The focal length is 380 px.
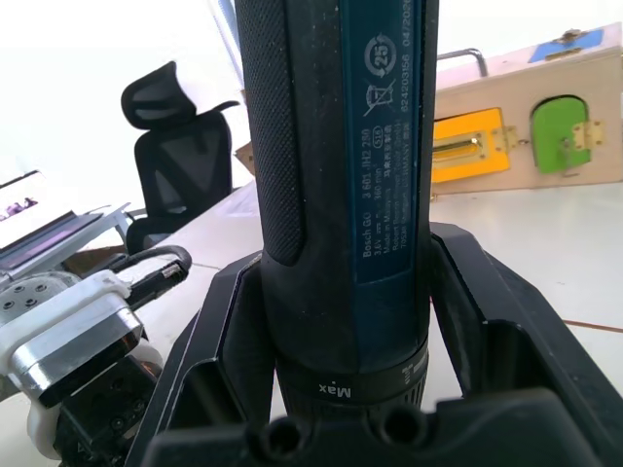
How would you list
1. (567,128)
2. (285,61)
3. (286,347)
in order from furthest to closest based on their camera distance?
(567,128), (286,347), (285,61)

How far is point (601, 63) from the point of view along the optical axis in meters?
0.315

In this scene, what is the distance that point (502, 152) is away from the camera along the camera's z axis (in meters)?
0.382

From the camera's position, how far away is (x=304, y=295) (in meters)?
0.073

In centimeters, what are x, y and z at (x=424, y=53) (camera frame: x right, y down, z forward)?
(1.8, -2.9, 6.1)

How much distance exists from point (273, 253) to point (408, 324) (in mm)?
31

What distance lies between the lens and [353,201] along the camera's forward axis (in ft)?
0.207

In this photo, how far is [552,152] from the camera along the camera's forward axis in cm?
35.9

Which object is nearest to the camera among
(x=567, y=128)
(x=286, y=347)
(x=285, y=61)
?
(x=285, y=61)

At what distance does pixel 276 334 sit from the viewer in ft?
0.269

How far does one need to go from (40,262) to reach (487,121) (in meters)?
1.175

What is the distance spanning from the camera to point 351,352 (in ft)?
0.250

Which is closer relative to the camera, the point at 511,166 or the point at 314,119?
the point at 314,119

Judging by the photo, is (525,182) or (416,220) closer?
(416,220)

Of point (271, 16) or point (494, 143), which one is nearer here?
point (271, 16)

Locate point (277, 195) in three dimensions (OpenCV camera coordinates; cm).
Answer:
(-0.6, -0.6, 6.8)

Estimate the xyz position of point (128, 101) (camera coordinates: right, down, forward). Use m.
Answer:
(-0.537, -0.380, 1.105)

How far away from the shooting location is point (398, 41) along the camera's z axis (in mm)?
59

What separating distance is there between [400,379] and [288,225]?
4.2cm

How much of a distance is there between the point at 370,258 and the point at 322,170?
0.059ft

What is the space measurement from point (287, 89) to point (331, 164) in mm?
14

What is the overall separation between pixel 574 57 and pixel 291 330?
368 millimetres

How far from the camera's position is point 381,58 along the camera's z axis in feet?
0.191
